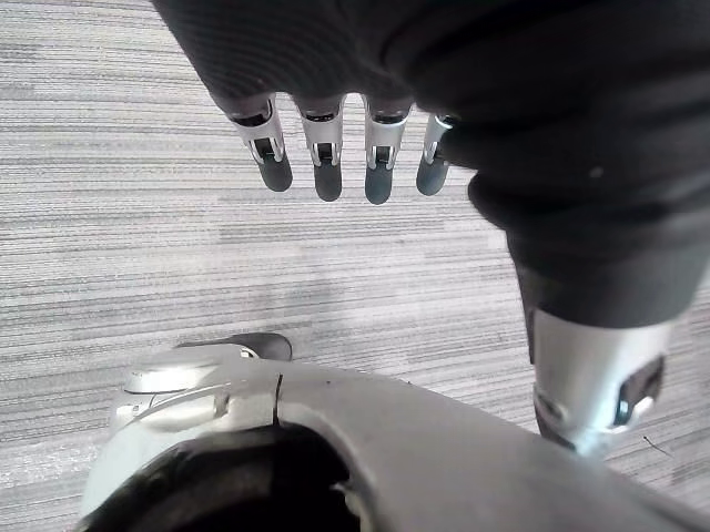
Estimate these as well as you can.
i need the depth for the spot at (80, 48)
50.6 centimeters
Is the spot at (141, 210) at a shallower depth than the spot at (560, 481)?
No
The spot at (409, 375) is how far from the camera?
61.7 centimeters
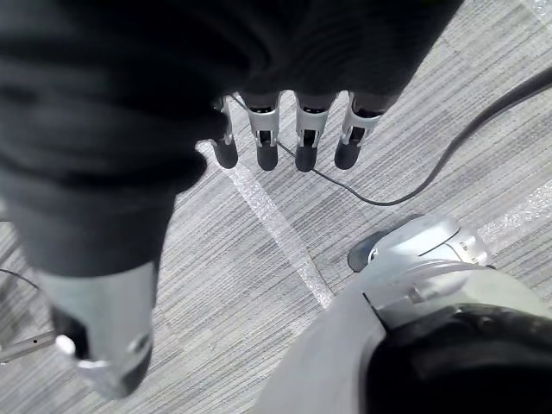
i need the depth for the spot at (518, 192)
51.6 centimeters
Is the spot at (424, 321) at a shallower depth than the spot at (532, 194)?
Yes
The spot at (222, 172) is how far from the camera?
69.4 centimeters
